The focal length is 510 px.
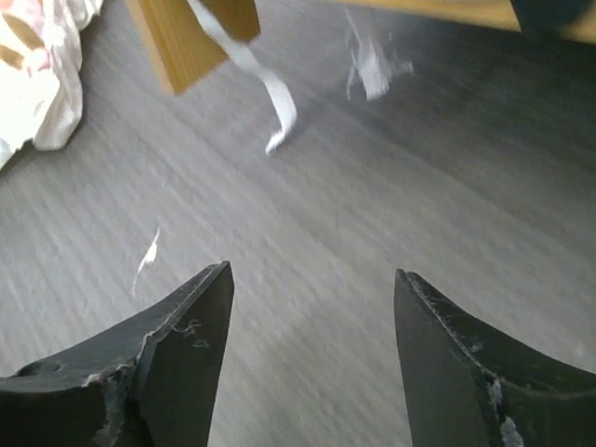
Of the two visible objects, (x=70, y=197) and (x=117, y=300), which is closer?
(x=117, y=300)

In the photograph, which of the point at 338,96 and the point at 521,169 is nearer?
the point at 521,169

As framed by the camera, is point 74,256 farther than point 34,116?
No

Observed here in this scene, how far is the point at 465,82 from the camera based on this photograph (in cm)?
26.5

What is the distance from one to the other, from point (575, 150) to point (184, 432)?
205mm

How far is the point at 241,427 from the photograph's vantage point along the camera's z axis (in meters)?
0.186

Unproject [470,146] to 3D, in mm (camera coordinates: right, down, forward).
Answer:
(82, -37, 238)

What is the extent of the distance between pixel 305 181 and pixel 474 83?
105mm

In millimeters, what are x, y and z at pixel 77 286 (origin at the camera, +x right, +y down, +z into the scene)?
(-105, 30, 246)

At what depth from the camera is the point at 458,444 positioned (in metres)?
0.079

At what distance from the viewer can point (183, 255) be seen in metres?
0.241

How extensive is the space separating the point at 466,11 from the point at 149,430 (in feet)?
0.389

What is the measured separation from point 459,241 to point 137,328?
0.491ft

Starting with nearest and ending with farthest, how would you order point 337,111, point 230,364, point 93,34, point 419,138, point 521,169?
point 230,364
point 521,169
point 419,138
point 337,111
point 93,34

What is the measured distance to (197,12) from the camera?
0.206 m

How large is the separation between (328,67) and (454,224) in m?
0.135

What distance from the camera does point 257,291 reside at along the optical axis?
0.219 metres

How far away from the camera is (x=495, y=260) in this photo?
0.659ft

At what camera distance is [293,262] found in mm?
224

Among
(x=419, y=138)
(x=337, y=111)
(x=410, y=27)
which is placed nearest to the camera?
(x=419, y=138)

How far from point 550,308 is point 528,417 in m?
0.148

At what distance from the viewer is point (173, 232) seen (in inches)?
9.90

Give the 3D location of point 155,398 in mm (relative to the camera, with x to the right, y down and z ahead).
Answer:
(-23, 28, 83)
